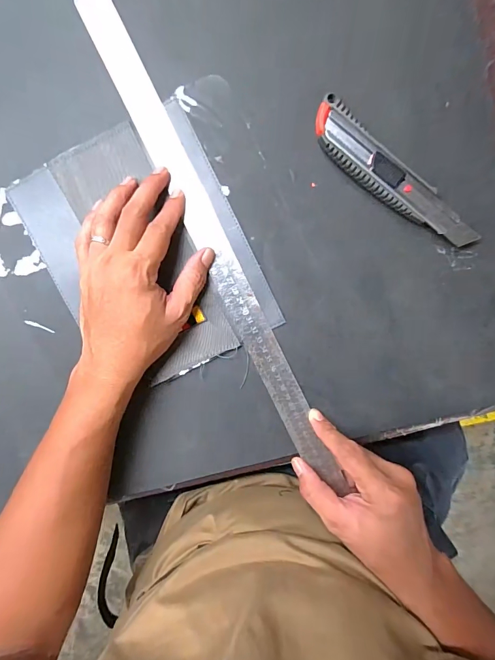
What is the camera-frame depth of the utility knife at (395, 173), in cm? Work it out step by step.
Edge pixels: (316, 111), (461, 248)
Real size across the view ≈ 17.1 cm
Size in the image = sqrt((461 - 316)^2 + (248 - 111)^2) = 199 px
Focal length ≈ 370 px
Distance = focal length * real size / size in the image = 370 * 17.1 / 199 = 31.8 cm
